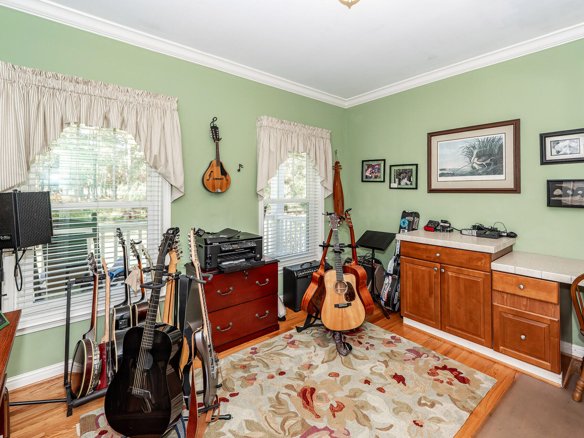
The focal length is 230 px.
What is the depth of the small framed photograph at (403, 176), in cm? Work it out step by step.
Edge pixels: (389, 176), (417, 176)
Real size ≈ 36.1 cm
Apparent size = 417 − 389 = 28 px
Depth = focal length × real size ÷ apparent size = 230 × 36.1 ÷ 28 = 296.5 cm
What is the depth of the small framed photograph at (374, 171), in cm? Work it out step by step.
Edge pixels: (361, 170), (385, 170)
Real size ≈ 34.8 cm
Apparent size = 385 − 361 = 24 px
Depth = focal length × real size ÷ apparent size = 230 × 34.8 ÷ 24 = 333.5 cm
